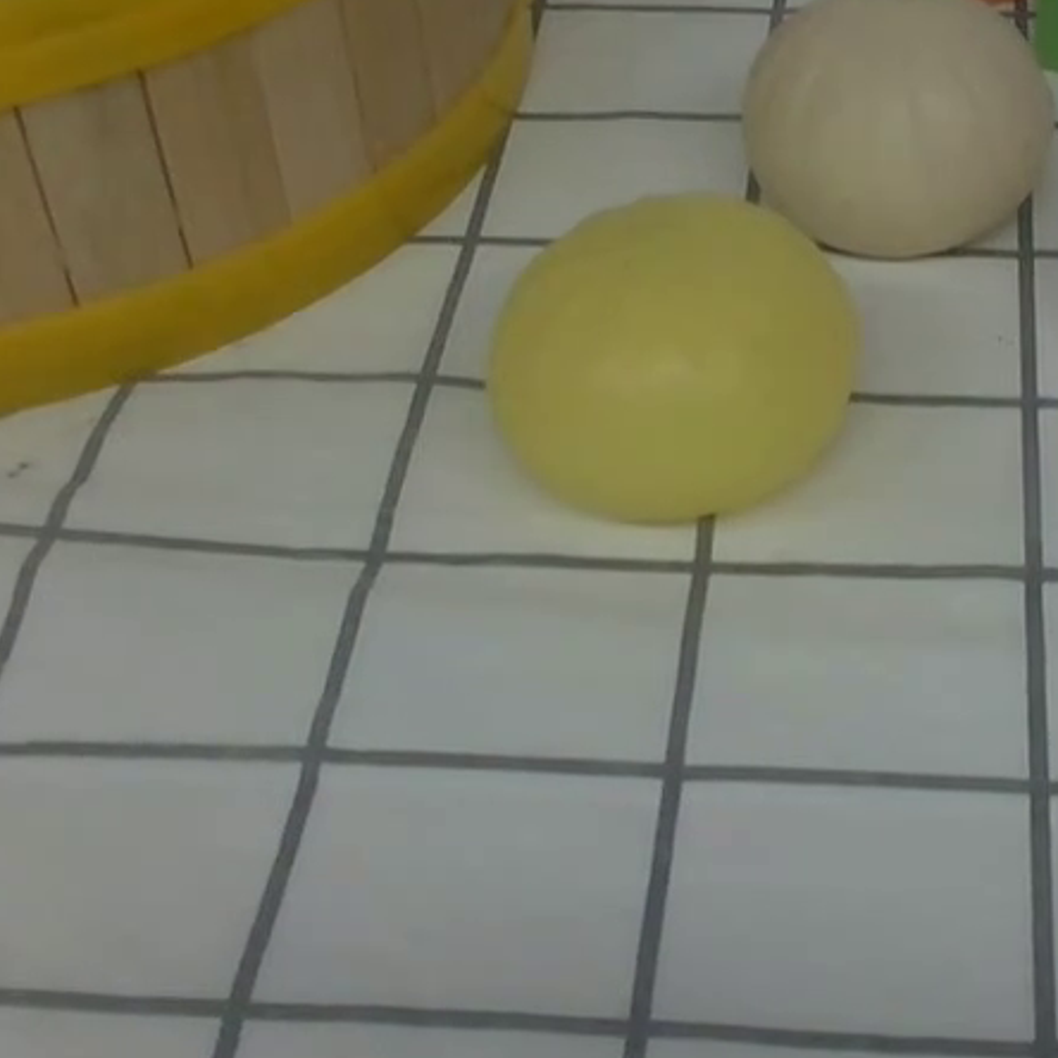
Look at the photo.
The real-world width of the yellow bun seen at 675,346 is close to 2 in.
